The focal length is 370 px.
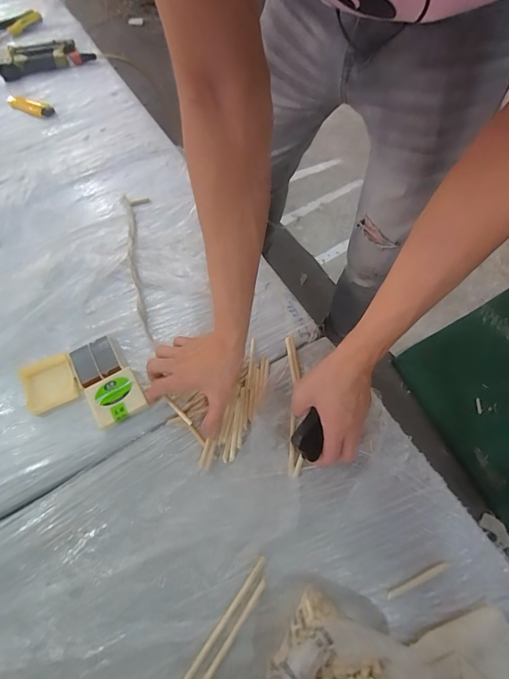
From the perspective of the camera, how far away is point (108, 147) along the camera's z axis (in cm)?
85.3

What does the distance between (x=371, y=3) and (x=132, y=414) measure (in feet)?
1.674

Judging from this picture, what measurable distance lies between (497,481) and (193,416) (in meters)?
0.857

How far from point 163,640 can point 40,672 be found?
13.6 centimetres

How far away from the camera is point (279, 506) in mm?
471

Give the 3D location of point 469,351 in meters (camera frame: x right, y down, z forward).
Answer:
(0.656, 0.038, 1.142)

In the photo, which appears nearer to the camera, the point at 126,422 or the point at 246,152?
the point at 246,152

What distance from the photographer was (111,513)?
478 mm

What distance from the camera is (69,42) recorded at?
1045 mm

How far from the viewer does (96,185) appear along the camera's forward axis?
0.793m

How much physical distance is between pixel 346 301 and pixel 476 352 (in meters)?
0.572

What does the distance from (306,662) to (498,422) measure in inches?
36.96

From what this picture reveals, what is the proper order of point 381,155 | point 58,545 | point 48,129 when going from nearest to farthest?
point 58,545 → point 381,155 → point 48,129

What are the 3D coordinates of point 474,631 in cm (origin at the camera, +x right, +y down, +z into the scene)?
(24.0, 32.0, 40.9)

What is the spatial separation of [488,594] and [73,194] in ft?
3.146

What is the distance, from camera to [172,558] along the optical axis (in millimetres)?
453

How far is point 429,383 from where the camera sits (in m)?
1.107

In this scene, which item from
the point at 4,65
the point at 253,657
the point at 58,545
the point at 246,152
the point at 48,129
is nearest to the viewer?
the point at 246,152

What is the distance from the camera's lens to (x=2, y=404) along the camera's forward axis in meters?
0.558

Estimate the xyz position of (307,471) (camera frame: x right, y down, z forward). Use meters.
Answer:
(0.069, 0.175, 0.494)

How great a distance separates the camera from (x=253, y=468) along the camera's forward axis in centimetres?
48.4

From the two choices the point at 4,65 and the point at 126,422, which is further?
the point at 4,65

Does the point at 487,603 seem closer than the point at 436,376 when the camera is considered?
Yes
